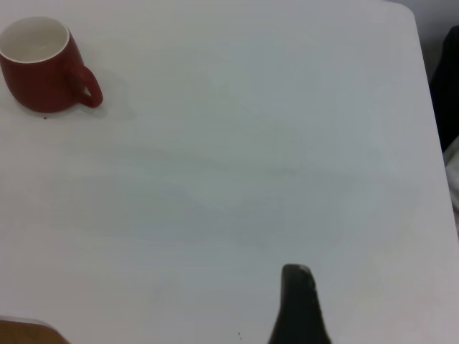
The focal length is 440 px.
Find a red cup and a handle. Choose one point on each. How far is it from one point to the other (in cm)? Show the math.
Red cup: at (46, 75), depth ≈ 50.0 cm
Handle: at (84, 77), depth ≈ 51.0 cm
Difference across the image ≈ 4.0 cm
Depth difference = 51.0 - 50.0 = 1.0 cm
Distance = sqrt(difference across the image^2 + depth difference^2) = sqrt(4.0^2 + 1.0^2) = 4.1 cm
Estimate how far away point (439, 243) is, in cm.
50.3
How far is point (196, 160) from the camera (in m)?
0.537
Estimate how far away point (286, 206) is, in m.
0.514
